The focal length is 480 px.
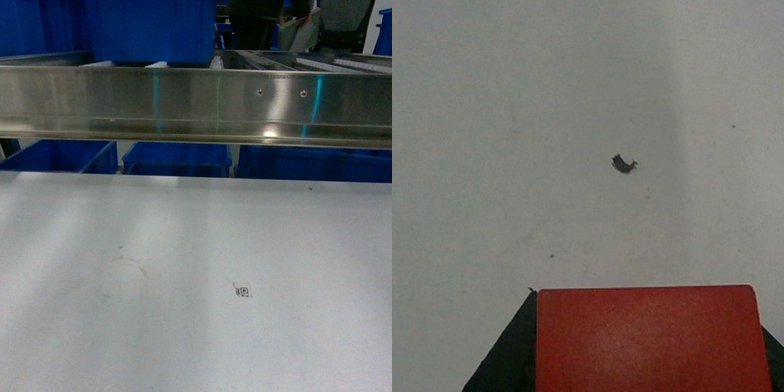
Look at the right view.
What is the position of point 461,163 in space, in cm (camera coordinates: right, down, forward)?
(-4.0, -1.0, 15.2)

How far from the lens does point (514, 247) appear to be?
14.8 cm

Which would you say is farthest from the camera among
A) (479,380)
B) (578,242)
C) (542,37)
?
(542,37)

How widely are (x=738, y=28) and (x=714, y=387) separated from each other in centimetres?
14.0

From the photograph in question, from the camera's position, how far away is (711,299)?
0.246ft

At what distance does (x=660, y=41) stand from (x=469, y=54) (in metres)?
0.07

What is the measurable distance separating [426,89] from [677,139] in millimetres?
86

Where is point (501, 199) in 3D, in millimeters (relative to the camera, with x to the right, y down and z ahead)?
(-27, 1, 152)

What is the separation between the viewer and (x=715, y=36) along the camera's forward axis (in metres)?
0.17

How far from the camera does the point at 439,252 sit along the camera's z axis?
148 mm

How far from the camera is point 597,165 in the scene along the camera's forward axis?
15.1 centimetres

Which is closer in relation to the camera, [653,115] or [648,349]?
[648,349]

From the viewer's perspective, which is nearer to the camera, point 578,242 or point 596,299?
point 596,299

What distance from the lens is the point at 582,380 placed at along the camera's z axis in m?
0.07

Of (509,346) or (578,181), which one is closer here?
(509,346)

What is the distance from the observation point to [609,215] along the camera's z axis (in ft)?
0.48

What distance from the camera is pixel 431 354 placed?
0.422 feet

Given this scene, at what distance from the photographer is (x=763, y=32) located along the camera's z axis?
0.17 meters

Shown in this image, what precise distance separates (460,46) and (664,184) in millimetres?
89

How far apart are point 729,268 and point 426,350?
0.09m

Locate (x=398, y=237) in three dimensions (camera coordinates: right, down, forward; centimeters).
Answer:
(-5.8, 1.3, 14.8)

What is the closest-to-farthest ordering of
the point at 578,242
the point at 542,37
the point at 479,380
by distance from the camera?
the point at 479,380, the point at 578,242, the point at 542,37

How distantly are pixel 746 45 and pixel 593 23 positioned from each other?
0.179 ft
